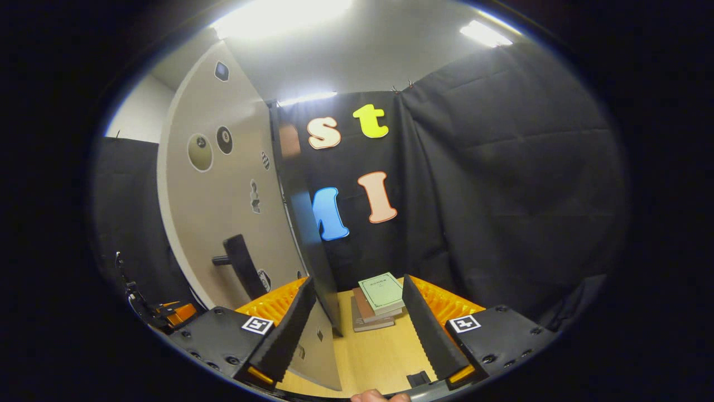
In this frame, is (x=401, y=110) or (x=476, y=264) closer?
(x=476, y=264)

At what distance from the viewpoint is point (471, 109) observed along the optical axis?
0.596 meters

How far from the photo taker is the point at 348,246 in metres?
0.905

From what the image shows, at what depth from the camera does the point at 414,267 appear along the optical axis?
947mm

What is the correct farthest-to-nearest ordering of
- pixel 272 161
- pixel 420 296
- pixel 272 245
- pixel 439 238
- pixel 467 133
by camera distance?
pixel 439 238, pixel 467 133, pixel 272 161, pixel 272 245, pixel 420 296

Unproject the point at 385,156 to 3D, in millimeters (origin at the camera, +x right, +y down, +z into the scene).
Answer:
(157, -313, 970)

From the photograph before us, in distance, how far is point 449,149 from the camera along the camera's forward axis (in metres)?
0.779

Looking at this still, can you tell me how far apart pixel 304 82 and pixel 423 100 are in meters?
0.821

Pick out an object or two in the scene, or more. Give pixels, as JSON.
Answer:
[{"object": "open door", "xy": [223, 184]}]

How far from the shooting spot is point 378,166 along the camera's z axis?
3.154 ft

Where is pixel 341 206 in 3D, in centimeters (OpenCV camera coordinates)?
(-8.5, 1.0, 90.7)

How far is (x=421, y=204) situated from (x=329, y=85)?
1116 mm

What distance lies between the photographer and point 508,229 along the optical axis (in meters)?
0.569

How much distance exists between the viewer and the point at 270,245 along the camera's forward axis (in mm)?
271

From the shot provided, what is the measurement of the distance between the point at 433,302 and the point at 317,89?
4.571 ft

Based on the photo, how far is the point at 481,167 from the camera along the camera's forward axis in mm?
648

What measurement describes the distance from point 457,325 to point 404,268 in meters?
1.009

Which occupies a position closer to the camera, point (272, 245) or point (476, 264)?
point (272, 245)
